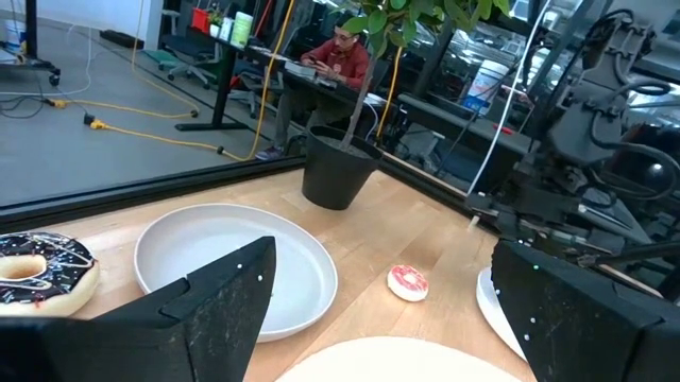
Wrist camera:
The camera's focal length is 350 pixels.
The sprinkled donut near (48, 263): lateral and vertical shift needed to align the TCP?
0.209 m to the left, 0.066 m down
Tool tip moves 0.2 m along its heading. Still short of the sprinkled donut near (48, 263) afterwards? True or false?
false
